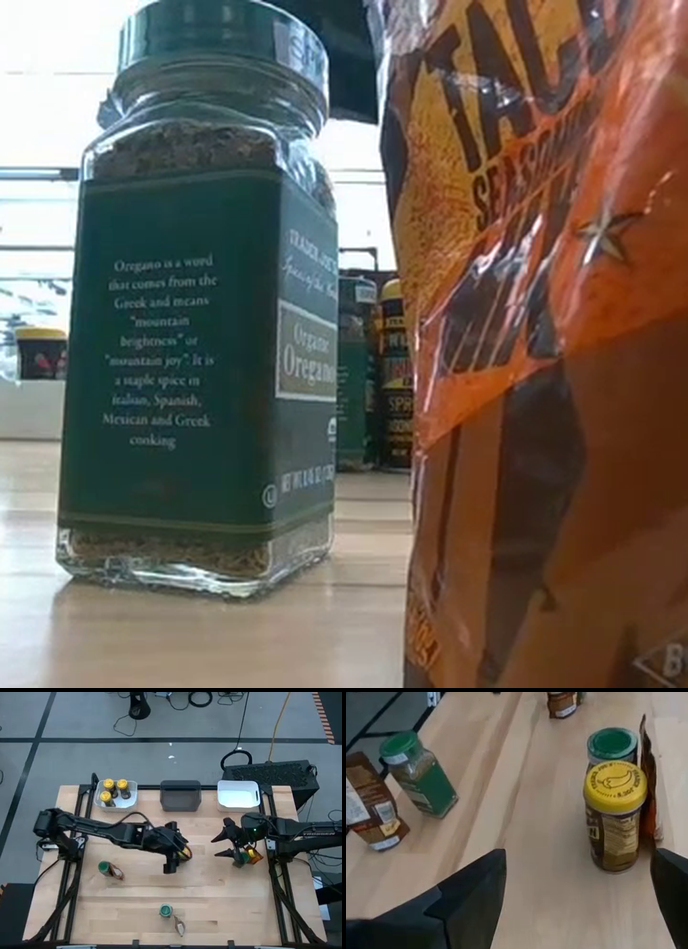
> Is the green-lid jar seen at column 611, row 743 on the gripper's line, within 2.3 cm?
No
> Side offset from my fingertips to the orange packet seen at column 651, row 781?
6.8 cm to the right
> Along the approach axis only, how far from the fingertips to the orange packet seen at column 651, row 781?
12.3 cm
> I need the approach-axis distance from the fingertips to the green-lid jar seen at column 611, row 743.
16.3 cm
